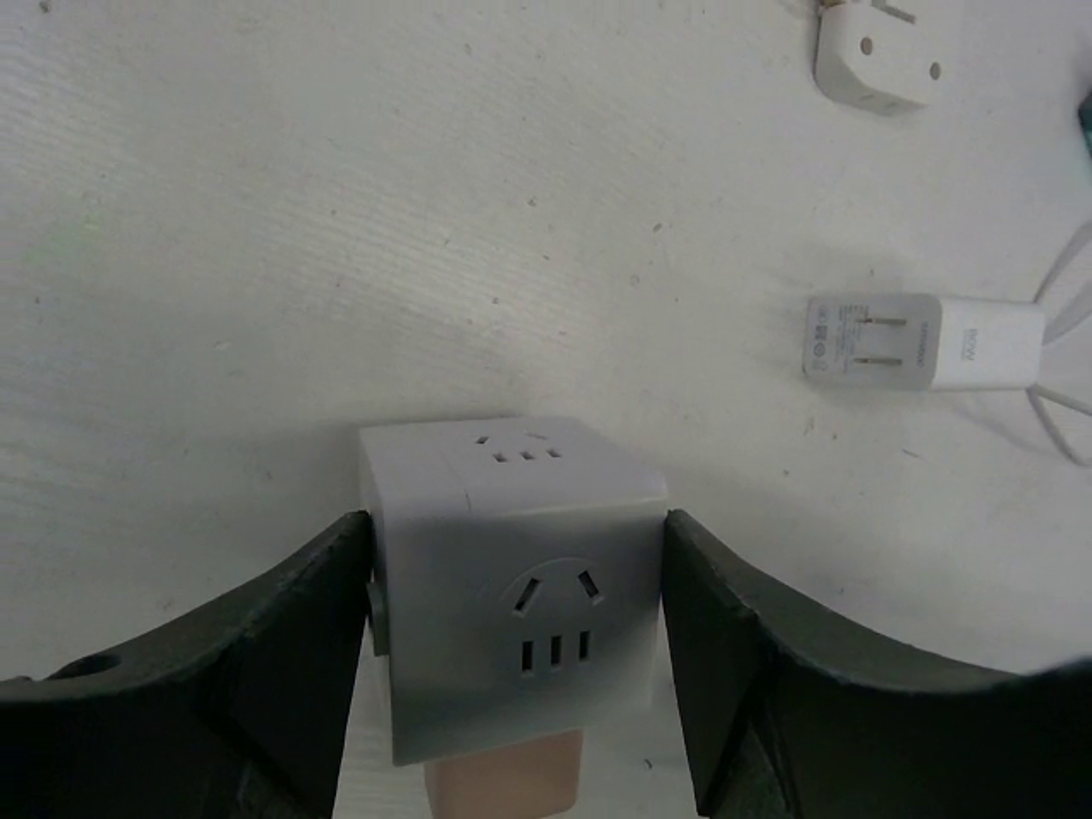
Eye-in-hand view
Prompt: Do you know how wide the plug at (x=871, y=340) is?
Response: About 3.0 centimeters

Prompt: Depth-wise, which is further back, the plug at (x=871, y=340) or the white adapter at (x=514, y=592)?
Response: The plug

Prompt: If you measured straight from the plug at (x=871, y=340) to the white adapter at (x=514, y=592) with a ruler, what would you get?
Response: About 16.0 centimeters

